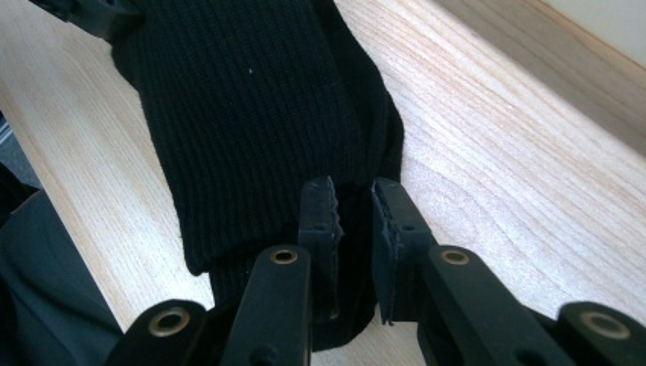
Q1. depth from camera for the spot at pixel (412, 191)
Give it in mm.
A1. Around 124 mm

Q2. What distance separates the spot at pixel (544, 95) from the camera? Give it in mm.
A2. Around 120 mm

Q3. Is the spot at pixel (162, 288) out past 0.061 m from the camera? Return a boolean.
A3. True

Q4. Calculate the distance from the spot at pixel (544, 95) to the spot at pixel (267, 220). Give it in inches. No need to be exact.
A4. Around 4 in

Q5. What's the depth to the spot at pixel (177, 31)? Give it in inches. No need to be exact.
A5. Around 4 in

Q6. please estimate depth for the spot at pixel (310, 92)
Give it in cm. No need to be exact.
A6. Around 10 cm

